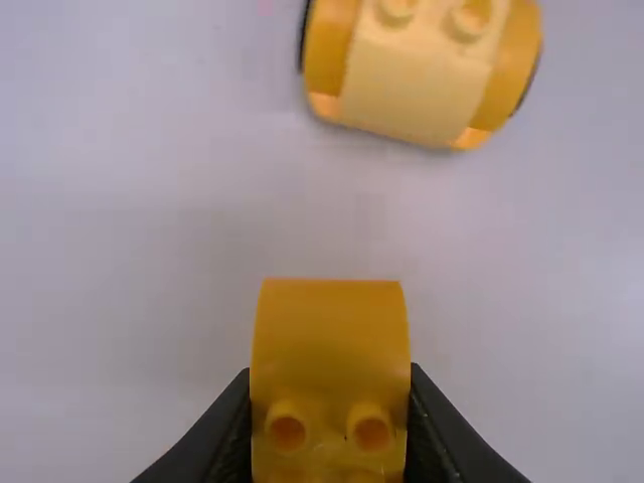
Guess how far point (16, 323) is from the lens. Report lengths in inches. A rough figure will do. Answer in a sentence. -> From the viewpoint of this photo, point (16, 323) is 5 in away.
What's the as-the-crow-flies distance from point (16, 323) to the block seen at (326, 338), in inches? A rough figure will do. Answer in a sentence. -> The estimated distance from the block seen at (326, 338) to point (16, 323) is 5 in.
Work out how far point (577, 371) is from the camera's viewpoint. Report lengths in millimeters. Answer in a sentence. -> Along the camera's viewing axis, point (577, 371) is 138 mm out.
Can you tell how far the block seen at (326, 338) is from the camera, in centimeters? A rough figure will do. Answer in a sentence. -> The block seen at (326, 338) is at a depth of 8 cm.
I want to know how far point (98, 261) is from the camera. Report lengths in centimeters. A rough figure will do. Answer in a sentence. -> From the viewpoint of this photo, point (98, 261) is 14 cm away.
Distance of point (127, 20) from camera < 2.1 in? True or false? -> false
